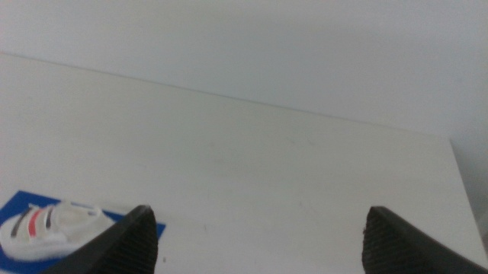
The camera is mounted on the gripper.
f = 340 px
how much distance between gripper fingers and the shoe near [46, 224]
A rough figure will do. About 0.32 m
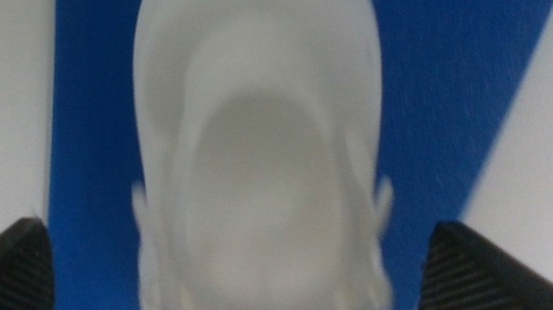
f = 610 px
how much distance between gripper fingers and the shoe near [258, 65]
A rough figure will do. About 0.04 m
